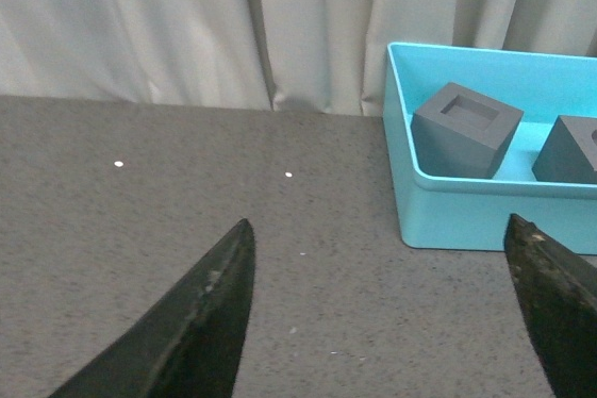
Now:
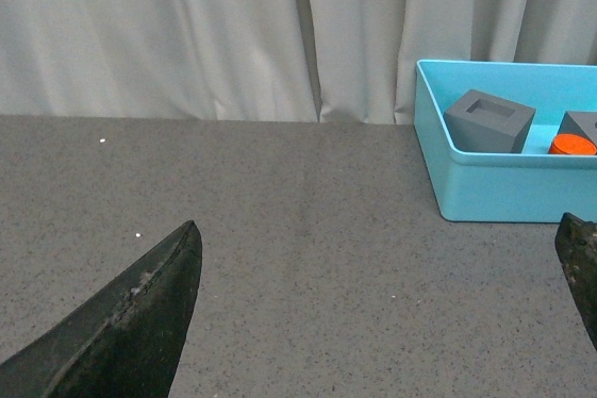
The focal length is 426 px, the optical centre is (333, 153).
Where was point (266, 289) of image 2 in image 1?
hidden
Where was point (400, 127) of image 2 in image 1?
[367, 119]
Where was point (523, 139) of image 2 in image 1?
[504, 150]
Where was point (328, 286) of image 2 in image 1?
[252, 337]
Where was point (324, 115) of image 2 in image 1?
[277, 102]
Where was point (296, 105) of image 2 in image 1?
[245, 90]
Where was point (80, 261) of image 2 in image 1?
out of view
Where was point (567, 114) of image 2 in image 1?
[560, 119]
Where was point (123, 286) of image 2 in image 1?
on the gripper
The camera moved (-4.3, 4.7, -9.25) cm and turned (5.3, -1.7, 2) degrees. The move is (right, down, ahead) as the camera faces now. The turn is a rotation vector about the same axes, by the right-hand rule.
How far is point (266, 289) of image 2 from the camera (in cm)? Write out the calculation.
Same point in image 1: hidden, so can't triangulate
Depth by eye ≈ 40.5 cm
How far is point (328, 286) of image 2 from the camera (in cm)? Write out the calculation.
Same point in image 1: (252, 337)
Lens distortion: small
Corrected for the turn = (252, 337) rotated by (-5.3, 1.7, -2) degrees = (269, 387)
Disparity in y = 387 - 286 = 101 px
Pixels from centre = 387 - 153 = 234 px
Depth = (focal length × move down - pixels from centre × move ahead) / disparity = (426 × 4.7 - 234 × (-9.25)) / 101 = (2002.2 - (-2164.5)) / 101 = 4166.7 / 101 = 41.3 cm
